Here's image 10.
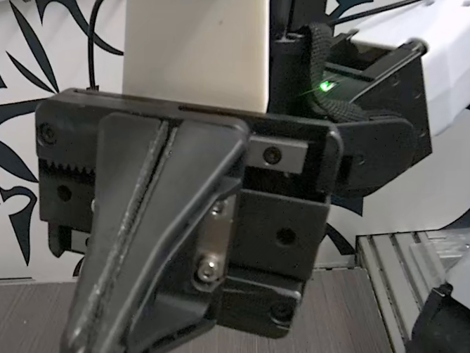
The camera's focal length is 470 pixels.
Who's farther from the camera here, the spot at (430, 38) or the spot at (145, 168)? spot at (430, 38)
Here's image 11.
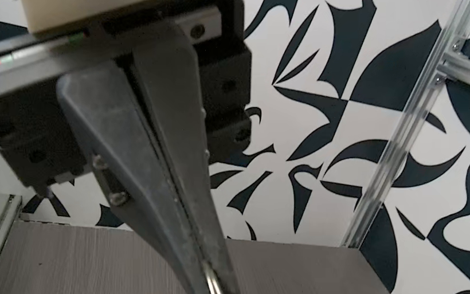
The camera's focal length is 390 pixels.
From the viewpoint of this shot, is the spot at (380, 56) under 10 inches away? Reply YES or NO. NO.
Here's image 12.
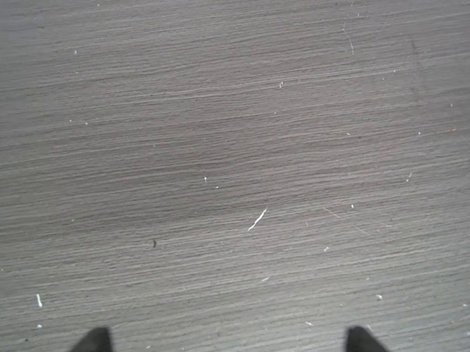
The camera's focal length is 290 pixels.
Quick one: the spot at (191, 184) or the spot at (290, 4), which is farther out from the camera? spot at (290, 4)
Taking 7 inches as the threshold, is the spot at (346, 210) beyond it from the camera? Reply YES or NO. YES.
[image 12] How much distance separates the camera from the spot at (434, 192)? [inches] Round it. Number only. 10
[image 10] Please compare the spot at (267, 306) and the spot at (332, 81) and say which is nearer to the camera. spot at (267, 306)
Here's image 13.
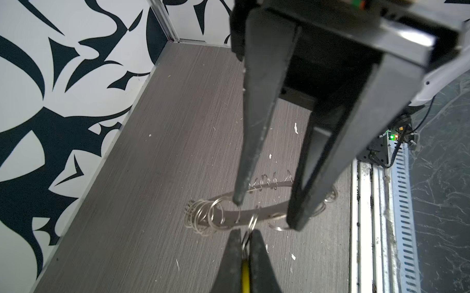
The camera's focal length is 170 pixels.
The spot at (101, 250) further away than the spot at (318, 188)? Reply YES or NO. YES.
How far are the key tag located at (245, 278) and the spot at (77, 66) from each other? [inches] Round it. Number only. 25
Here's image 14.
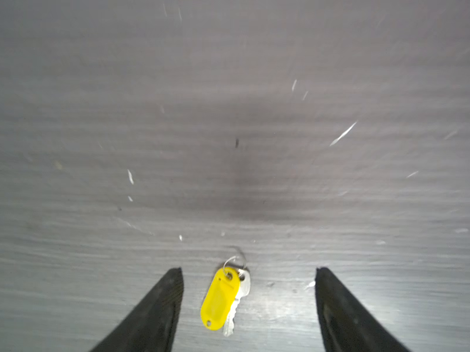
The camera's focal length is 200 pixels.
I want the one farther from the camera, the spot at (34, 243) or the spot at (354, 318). spot at (34, 243)
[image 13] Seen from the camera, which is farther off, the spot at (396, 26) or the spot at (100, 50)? spot at (100, 50)
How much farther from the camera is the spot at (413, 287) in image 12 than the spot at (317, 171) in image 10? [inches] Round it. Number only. 3
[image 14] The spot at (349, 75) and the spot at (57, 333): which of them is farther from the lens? spot at (57, 333)
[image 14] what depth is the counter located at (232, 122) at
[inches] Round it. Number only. 7
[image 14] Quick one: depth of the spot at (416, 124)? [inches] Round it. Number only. 6
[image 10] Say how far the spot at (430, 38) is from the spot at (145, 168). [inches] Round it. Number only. 8
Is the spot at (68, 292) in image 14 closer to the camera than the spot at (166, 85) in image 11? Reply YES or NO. NO.
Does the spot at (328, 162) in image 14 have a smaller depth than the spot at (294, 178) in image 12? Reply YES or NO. YES.
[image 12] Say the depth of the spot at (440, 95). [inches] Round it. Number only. 11
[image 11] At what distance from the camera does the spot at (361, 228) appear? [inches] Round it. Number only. 35
